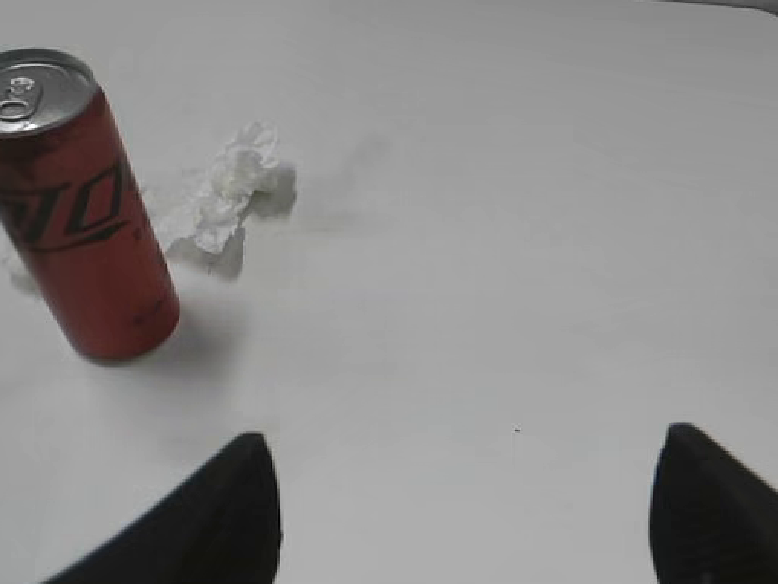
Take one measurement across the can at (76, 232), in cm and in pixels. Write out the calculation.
True span ≈ 14.5 cm
Opposite edges: (11, 51), (123, 361)
Span in the image = √((123 - 11)² + (361 - 51)²) = 330 px
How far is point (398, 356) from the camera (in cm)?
38.7
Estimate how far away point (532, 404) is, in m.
0.375
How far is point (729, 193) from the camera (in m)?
0.489
